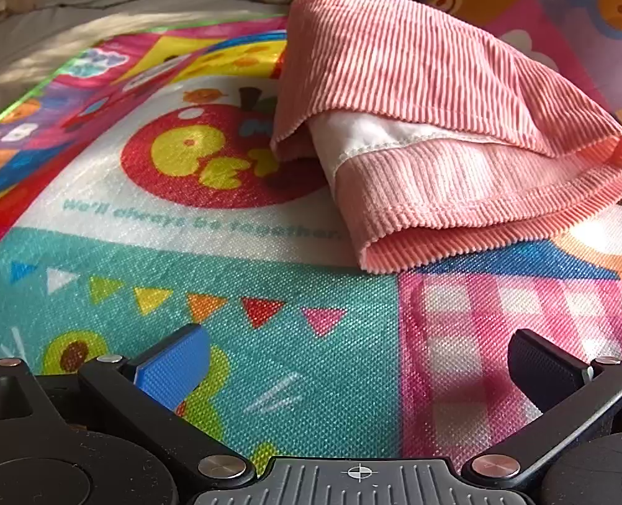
### How far does the camera sit from the surface at [162, 172]? Roughly is fine. Answer in a sentence.
It's about 24 centimeters away.

### Depth to the colourful cartoon play mat at [232, 306], please. Roughly is fine. Tell me briefly.
Close to 18 centimeters.

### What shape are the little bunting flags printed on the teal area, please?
The little bunting flags are triangular.

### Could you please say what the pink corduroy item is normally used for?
Wearing as clothing.

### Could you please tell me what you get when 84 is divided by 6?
Fourteen.

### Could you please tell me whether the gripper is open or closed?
It is open.

### How far would I have to move to get from the pink ribbed garment at [437, 120] to the colourful cartoon play mat at [232, 306] in a straight line? Roughly is fine. Tell me briefly.
Close to 13 centimeters.

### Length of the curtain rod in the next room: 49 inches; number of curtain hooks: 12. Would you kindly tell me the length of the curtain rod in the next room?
The curtain rod in the next room is 49 inches long.

